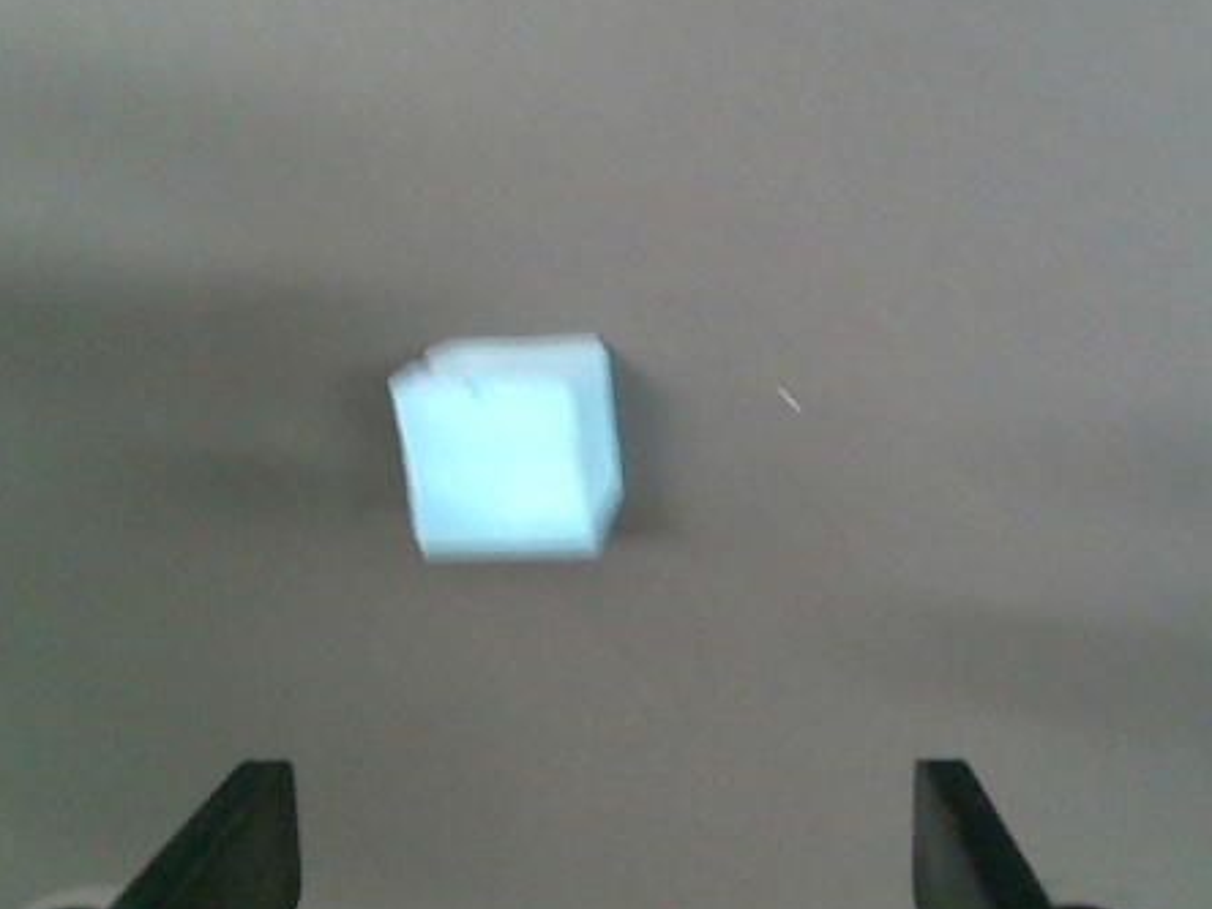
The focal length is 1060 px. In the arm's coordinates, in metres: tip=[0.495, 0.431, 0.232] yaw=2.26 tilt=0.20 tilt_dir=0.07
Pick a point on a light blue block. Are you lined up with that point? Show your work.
Light blue block: pixel (503, 419)
Going straight down, the gripper lands at: (695, 405)
Gap right in the picture: about -0.060 m
Gap up in the picture: about 0.008 m
Picture right, in the arm's axes = (cos(yaw), sin(yaw)) = (cos(2.26), sin(2.26)) = (-0.636, 0.772)
Picture up, in the arm's axes = (-sin(yaw), cos(yaw)) = (-0.772, -0.636)
Move = gap right * picture right + gap up * picture up = -0.060 * (-0.636, 0.772) + 0.008 * (-0.772, -0.636) = (0.032, -0.051) m
New position = tip + move = (0.495, 0.431) + (0.032, -0.051) = (0.527, 0.380) m
Distance to move = sqrt(0.032^2 + (-0.051)^2) = 0.060 m
Lined up (within 0.02 m)? 0.060 >= 0.02, so no
